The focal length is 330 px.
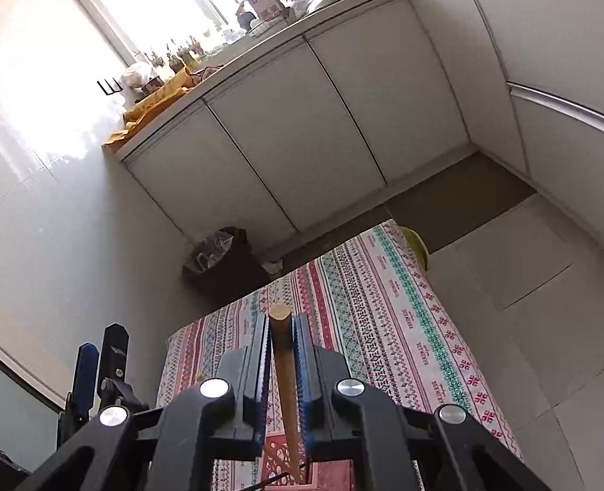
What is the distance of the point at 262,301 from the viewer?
713mm

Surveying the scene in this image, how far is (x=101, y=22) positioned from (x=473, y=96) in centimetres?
186.5

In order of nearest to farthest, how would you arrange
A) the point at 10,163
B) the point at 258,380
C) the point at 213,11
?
the point at 258,380 < the point at 10,163 < the point at 213,11

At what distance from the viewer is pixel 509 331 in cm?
65.7

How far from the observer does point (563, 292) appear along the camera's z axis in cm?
62.2

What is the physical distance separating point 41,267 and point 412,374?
2.585 feet

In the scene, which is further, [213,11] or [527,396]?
[213,11]

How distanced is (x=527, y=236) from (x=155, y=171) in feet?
4.212

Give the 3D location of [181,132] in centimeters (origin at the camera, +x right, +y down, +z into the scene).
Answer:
(-42.3, -40.2, 105.4)

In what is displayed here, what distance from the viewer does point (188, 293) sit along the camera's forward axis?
112.3 cm

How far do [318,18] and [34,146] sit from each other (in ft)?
3.169

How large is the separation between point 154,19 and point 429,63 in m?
1.402

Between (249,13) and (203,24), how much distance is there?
27.1 centimetres

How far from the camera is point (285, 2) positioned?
4.001ft

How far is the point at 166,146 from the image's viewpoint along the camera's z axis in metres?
1.076

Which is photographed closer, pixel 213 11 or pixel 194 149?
pixel 194 149

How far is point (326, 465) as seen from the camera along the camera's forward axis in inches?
11.88

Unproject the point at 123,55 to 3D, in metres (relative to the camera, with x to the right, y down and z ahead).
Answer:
(-0.967, -1.053, 1.388)

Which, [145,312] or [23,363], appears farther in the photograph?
[145,312]

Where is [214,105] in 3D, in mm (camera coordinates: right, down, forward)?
(-293, -477, 1017)

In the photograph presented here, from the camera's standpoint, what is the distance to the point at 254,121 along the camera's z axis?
1063 millimetres

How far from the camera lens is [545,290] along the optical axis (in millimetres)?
658

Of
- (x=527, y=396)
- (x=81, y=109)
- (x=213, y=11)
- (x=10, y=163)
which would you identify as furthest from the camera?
(x=213, y=11)
